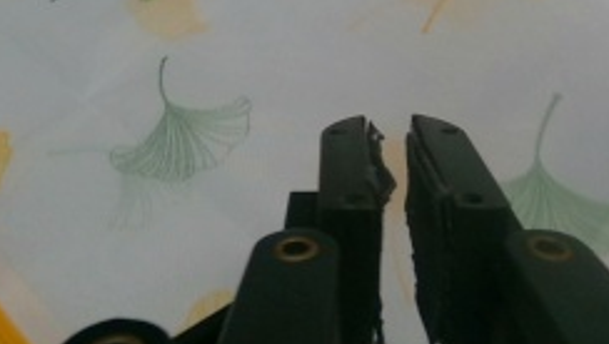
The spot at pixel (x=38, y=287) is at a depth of 188 mm.
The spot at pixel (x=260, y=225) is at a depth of 188 mm.
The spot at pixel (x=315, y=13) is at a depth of 239 mm.
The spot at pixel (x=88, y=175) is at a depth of 209 mm.
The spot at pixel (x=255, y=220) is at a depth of 189 mm.
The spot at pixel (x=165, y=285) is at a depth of 182 mm.
